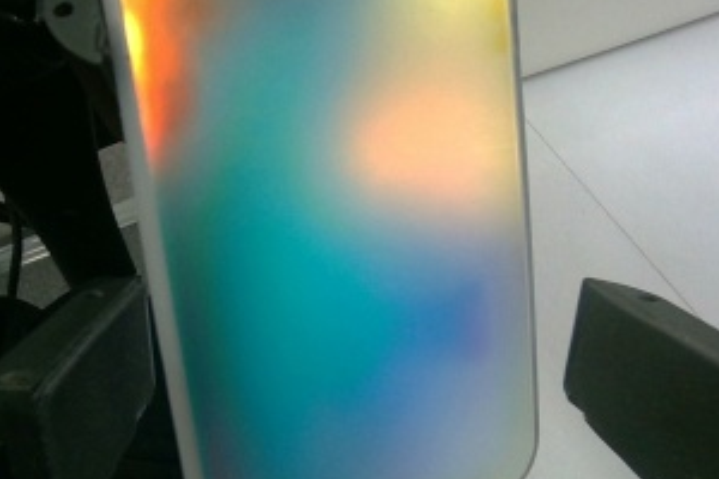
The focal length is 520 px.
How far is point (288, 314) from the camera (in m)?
0.075
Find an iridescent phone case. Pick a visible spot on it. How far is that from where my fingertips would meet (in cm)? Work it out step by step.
Where the fingertips would meet: pixel (351, 310), depth ~ 11.2 cm
Iridescent phone case: pixel (319, 106), depth ~ 7.2 cm
Ahead = object depth - fingertip depth = 7.2 - 11.2 = -4.0 cm
Right of the fingertips ~ -0.8 cm
Down from the fingertips ~ -3.0 cm
Distance = sqrt(ahead**2 + right**2 + down**2) = sqrt((-4.0)**2 + (-0.8)**2 + (-3.0)**2) = 5.1 cm
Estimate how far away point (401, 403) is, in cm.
8.0
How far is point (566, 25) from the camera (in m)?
0.305
